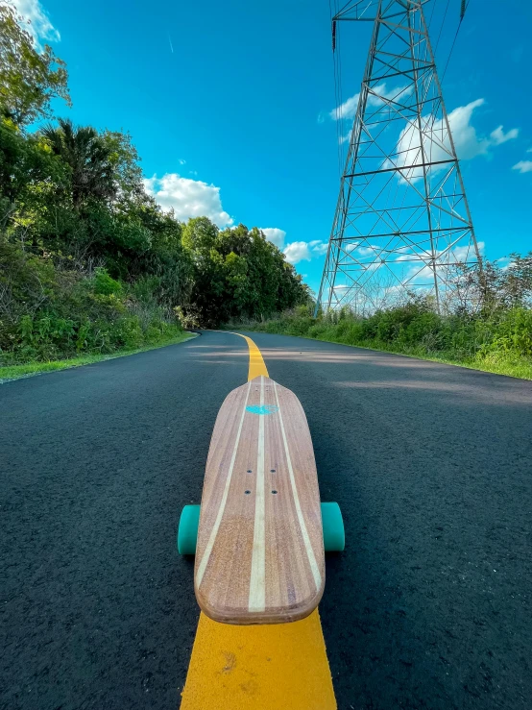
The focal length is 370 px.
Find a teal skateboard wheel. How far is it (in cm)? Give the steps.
Location: (188, 529)
Endpoints: (185, 553), (191, 505)
Apparent span = √((191 − 185)² + (553 − 505)²) = 48 px
Actual span ≈ 7.7 cm
Distance from the camera = focal length × actual span ÷ apparent span = 370 × 7.7 ÷ 48 = 59.4 cm
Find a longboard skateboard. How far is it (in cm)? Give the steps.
Location: (259, 512)
Endpoints: (257, 622), (263, 378)
Apparent span = √((263 − 257)² + (622 − 378)²) = 244 px
Actual span ≈ 37.3 cm
Distance from the camera = focal length × actual span ÷ apparent span = 370 × 37.3 ÷ 244 = 56.6 cm
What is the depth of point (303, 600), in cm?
46.5
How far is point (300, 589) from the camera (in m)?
0.47
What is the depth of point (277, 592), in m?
0.47
